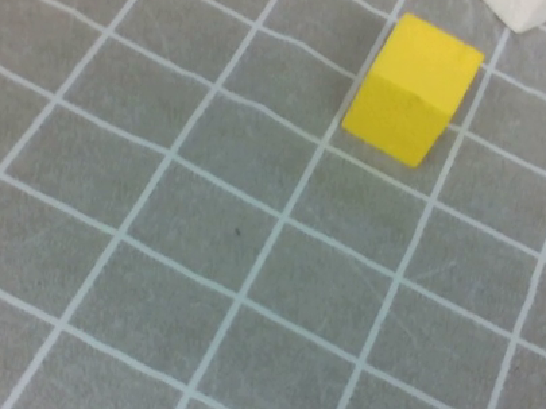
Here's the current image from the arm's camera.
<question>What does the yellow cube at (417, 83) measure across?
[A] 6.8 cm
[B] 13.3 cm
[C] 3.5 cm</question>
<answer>C</answer>
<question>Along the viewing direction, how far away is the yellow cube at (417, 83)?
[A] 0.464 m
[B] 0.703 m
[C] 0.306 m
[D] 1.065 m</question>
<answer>C</answer>
